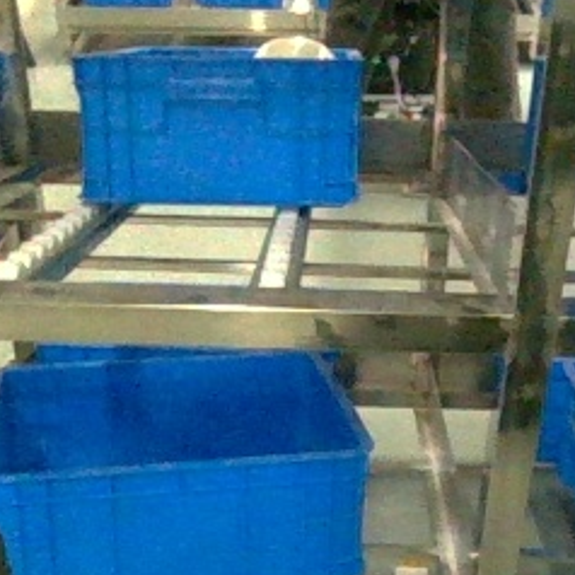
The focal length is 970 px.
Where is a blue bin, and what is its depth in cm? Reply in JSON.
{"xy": [213, 126], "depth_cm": 104.6}
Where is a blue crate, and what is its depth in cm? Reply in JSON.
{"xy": [146, 481], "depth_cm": 98.4}
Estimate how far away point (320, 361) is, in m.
1.273
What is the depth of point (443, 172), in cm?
137.8
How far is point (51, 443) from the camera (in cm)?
124.3
